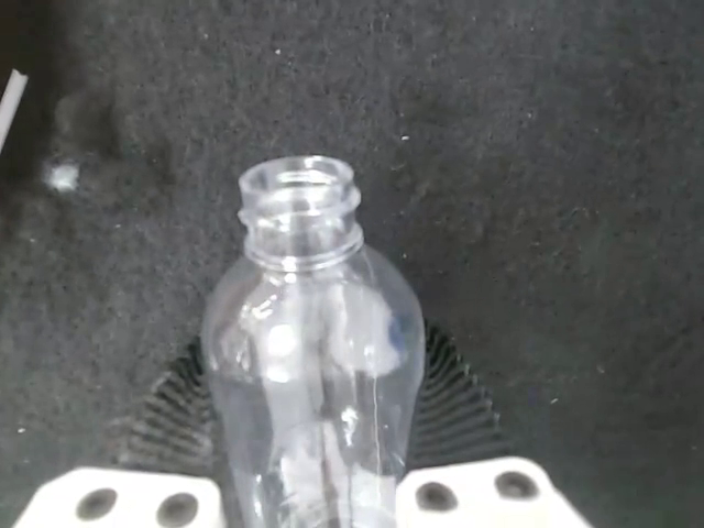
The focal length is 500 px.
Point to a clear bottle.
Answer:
[314, 364]

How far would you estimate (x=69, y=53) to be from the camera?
124 millimetres

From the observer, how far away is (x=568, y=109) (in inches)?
5.05

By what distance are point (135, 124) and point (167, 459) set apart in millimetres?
84

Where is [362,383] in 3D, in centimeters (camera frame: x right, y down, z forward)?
(0.3, 2.5, 10.1)

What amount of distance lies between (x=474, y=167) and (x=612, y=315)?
57mm

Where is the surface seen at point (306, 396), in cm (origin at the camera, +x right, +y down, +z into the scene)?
(-0.8, 2.8, 9.9)

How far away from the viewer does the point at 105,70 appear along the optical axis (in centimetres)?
12.5

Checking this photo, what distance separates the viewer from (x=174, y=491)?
0.077 metres

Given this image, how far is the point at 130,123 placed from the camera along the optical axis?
127 mm

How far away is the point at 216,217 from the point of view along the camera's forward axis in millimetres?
132

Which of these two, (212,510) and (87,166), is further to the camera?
(87,166)

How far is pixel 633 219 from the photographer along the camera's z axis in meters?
0.134

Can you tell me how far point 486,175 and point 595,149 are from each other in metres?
0.029

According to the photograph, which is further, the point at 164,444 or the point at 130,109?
the point at 130,109

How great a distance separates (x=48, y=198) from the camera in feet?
0.429

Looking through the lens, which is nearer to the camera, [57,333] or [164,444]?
[164,444]
